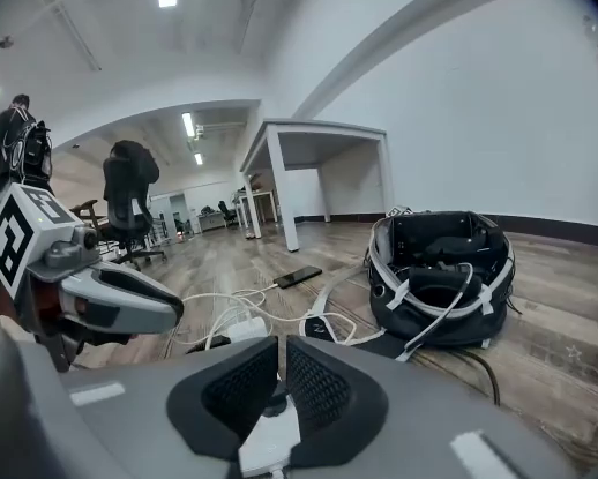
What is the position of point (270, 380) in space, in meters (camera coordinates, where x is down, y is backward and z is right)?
(0.086, -0.086, -0.016)

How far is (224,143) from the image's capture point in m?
5.410

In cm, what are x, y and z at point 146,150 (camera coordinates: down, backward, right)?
(-84.5, -116.5, -136.8)

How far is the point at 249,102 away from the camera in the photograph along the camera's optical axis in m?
2.435

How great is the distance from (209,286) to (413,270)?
69.4 centimetres

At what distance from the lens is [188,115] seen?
3111 millimetres

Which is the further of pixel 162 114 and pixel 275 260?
pixel 162 114

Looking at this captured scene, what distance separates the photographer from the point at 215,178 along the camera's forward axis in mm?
5888

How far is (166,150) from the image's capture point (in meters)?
4.918

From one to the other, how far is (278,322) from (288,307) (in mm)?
67

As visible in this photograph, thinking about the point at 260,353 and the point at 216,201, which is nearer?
the point at 260,353

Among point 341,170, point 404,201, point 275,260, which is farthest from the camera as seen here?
point 341,170

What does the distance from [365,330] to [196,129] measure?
5.435 m

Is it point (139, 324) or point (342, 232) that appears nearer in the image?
point (139, 324)

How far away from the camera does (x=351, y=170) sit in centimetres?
168.7

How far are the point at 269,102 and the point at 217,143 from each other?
3.714 meters

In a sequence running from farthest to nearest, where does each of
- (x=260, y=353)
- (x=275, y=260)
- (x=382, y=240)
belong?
(x=275, y=260)
(x=382, y=240)
(x=260, y=353)

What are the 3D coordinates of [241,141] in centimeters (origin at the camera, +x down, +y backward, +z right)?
(-303.3, -481.5, -169.8)

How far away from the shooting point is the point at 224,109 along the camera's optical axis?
11.785 feet

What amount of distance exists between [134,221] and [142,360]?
1491mm

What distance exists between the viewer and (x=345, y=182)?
5.966 ft

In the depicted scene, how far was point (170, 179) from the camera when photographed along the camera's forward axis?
535.8 cm

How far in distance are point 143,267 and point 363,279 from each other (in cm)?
190.9
